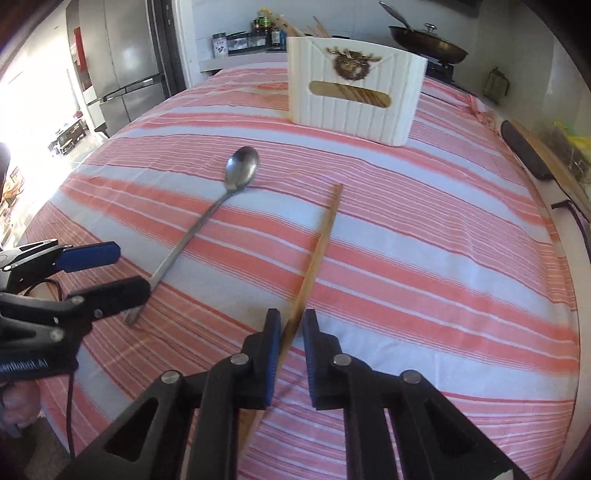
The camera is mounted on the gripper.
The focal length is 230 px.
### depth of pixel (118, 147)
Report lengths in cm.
About 28 centimetres.

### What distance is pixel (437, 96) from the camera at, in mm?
About 400 millimetres.

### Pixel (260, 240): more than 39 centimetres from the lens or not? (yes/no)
No.

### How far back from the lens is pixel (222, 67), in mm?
About 588 millimetres.

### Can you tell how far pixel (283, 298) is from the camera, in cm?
About 13 centimetres.

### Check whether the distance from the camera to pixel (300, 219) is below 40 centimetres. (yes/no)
Yes.

